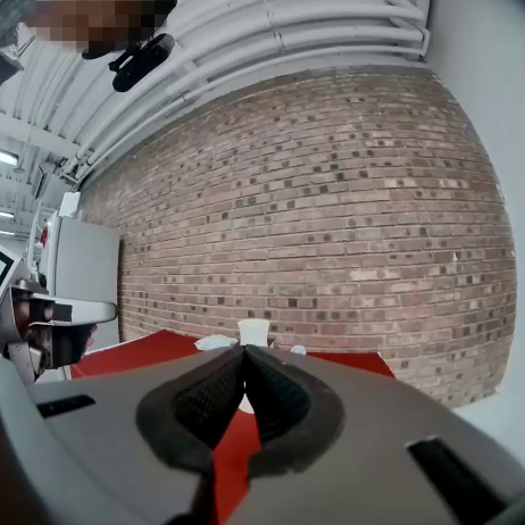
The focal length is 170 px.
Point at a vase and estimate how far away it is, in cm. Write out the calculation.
Position in the image: (252, 334)
Endpoints: (239, 331), (268, 333)
Span in the image = √((268 - 239)² + (333 - 331)²) = 29 px
True span ≈ 6.9 cm
Depth = focal length × true span / span in the image = 170 × 6.9 / 29 = 40.4 cm
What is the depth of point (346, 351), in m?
0.651
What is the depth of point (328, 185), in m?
0.730
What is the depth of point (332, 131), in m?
0.726
